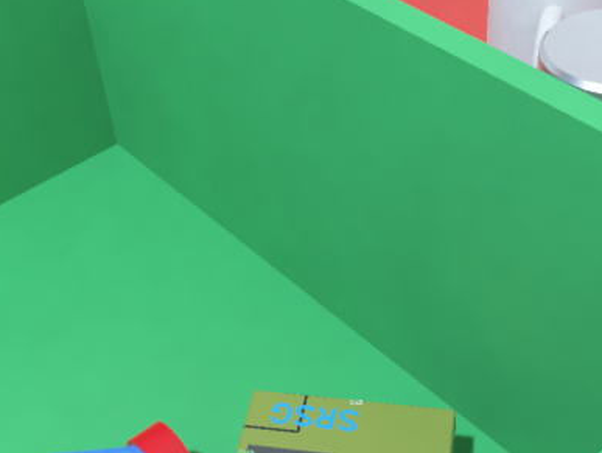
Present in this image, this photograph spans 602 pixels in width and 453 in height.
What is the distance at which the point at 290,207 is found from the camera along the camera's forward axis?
47.6 centimetres

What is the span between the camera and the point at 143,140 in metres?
0.570

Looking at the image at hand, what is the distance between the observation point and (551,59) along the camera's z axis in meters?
0.400

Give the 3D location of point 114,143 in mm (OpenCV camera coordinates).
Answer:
(-103, -45, 601)

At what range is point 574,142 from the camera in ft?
1.038

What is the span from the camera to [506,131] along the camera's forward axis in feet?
1.109

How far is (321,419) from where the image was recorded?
0.407 m

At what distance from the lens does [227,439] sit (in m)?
0.444

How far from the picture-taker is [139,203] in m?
0.563

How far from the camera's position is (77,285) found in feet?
1.704
